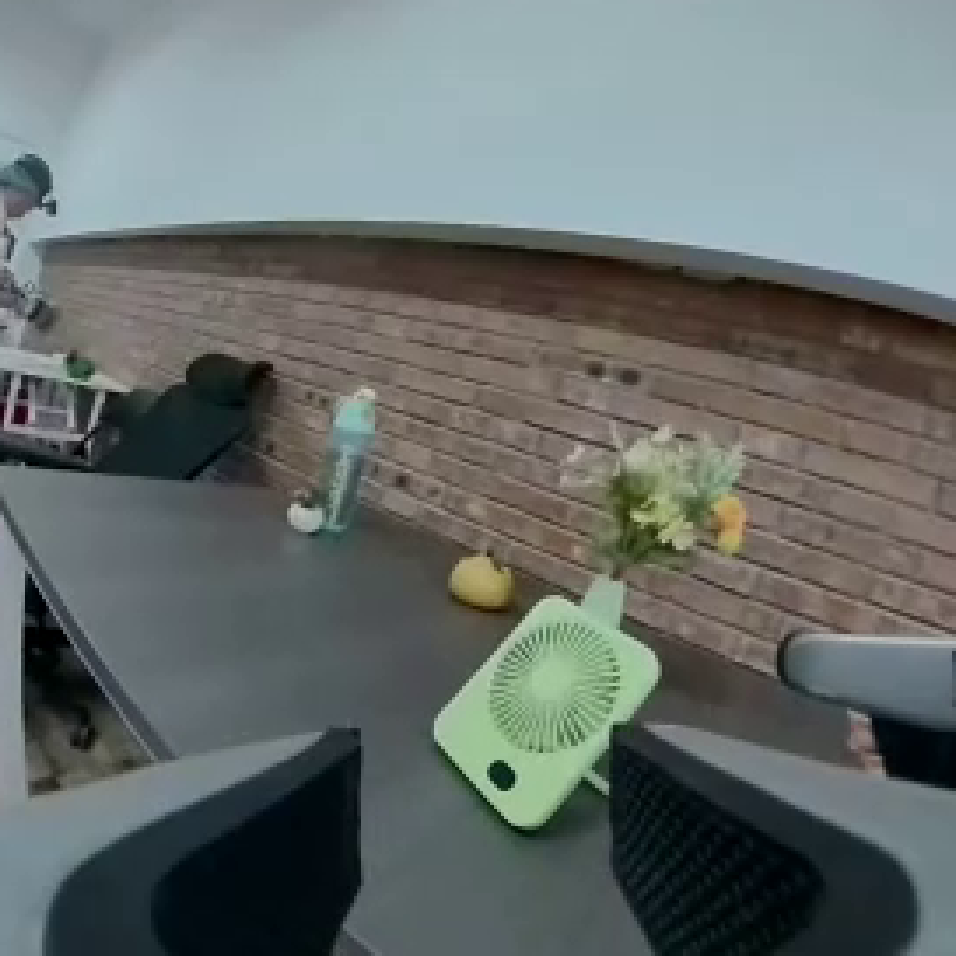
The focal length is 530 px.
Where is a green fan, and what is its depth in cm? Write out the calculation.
Position in the image: (527, 726)
Edges: (475, 787), (611, 631)
Apparent size = √((611 - 475)² + (787 - 631)²) = 207 px
Actual size ≈ 16.2 cm
Depth = focal length · actual size / apparent size = 530 · 16.2 / 207 = 41.5 cm
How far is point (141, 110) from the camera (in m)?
2.187
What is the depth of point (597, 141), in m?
0.949
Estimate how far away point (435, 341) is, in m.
1.252
